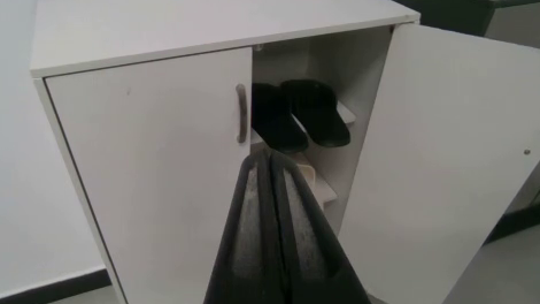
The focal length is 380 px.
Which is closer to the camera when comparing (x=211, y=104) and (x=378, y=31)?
(x=211, y=104)

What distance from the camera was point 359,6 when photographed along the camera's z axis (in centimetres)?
64.6

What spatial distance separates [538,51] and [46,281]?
1294 mm

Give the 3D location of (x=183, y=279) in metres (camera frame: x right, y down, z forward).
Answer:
(-0.191, 0.280, 0.805)

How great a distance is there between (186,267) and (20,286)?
63.9 centimetres

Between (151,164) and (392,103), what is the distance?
17.91 inches

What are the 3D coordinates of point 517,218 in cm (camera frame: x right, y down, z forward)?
(90.3, 24.5, 144.3)

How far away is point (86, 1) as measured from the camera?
2.111ft

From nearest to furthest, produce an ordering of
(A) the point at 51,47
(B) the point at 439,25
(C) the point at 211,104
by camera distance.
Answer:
(A) the point at 51,47 < (C) the point at 211,104 < (B) the point at 439,25

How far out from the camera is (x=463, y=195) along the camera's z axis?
2.616 feet

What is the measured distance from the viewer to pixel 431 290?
0.973 metres

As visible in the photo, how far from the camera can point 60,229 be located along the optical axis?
3.241 feet

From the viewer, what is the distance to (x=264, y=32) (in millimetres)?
543

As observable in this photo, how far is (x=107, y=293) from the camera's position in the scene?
115.2 cm

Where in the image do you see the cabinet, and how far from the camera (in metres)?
(205, 24), 0.562 metres

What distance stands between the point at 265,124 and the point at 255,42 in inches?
10.36

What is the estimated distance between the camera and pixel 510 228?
4.826 ft

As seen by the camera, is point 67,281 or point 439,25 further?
point 67,281
